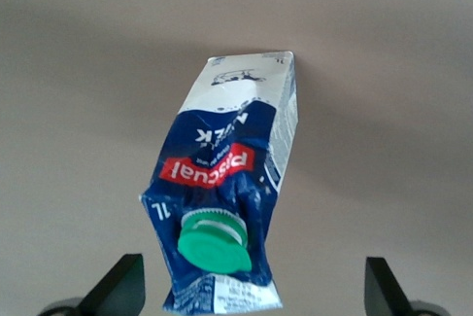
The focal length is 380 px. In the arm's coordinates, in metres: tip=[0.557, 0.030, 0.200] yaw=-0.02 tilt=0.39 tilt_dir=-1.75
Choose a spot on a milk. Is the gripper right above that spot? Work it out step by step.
Milk: pixel (227, 205)
Going straight down, the gripper lands at: (260, 253)
Offset right in the image ≈ -0.014 m
Offset up in the image ≈ 0.020 m
Image right, in the arm's axes = (cos(yaw), sin(yaw)) = (cos(-0.02), sin(-0.02)) = (1.000, -0.020)
Image up, in the arm's axes = (-sin(yaw), cos(yaw)) = (0.020, 1.000)
Move = offset right × image right + offset up × image up = -0.014 × (1.000, -0.020) + 0.020 × (0.020, 1.000) = (-0.014, 0.020) m
Goal = tip + move = (0.557, 0.030) + (-0.014, 0.020) = (0.543, 0.050) m
Distance to move = √((-0.014)² + 0.020²) = 0.024 m
Lined up (within 0.02 m)? 0.024 ≥ 0.02, so no
